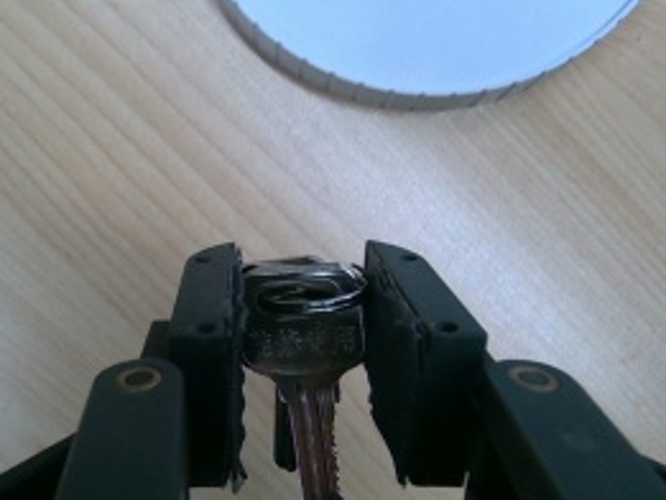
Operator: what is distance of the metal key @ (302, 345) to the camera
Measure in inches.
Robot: Approximately 3.8 inches.
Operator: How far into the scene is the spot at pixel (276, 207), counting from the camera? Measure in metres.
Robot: About 0.194 metres from the camera.
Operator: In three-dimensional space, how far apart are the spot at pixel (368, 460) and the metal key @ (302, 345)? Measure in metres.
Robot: approx 0.113 metres
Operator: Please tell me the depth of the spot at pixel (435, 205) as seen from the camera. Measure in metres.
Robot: It's about 0.199 metres away.
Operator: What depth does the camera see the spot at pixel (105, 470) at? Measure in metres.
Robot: Close to 0.052 metres.
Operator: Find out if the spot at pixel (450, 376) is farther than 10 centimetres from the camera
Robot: no
